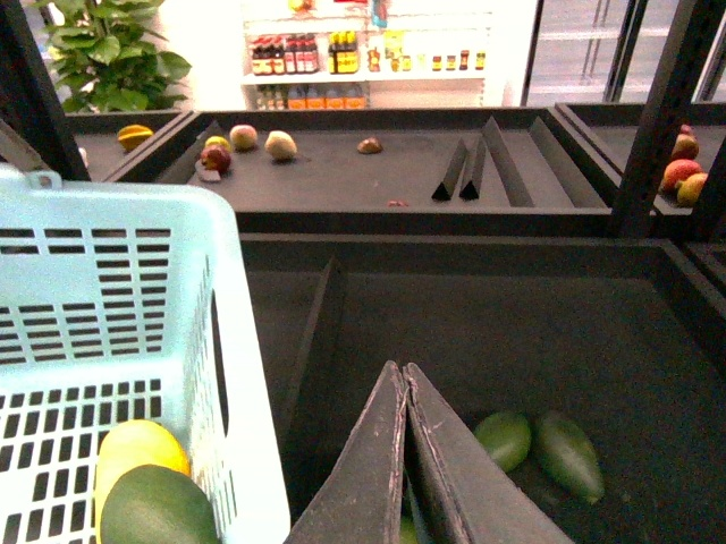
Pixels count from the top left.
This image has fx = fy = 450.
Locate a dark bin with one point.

(543,329)

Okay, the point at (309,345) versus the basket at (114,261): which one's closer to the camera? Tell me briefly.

The basket at (114,261).

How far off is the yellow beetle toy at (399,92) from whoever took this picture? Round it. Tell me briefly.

No yellow beetle toy in view, so I can't say.

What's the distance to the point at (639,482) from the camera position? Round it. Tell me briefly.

Depth: 0.49 metres.

